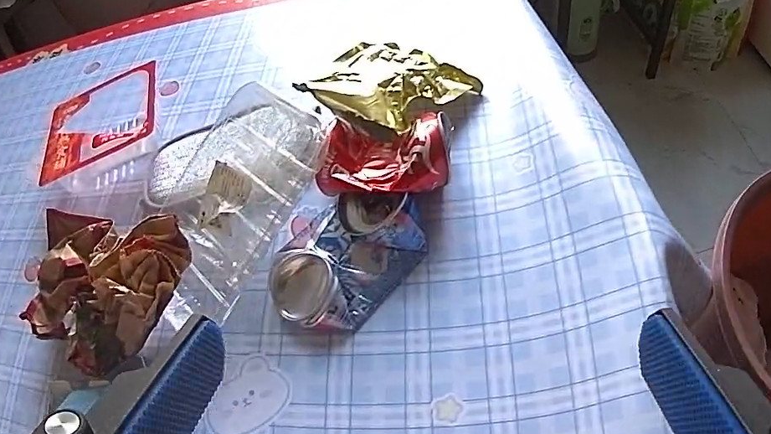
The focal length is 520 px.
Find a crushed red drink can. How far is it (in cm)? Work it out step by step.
Location: (414, 160)
Edge pixels: (325, 156), (448, 151)
Apparent size = sqrt((448 - 325)^2 + (156 - 151)^2) = 123 px
True size: about 8.8 cm
Depth = focal length * true size / apparent size = 520 * 8.8 / 123 = 37.2 cm
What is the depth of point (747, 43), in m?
1.553
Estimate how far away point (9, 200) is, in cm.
46.0
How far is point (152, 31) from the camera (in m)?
0.627
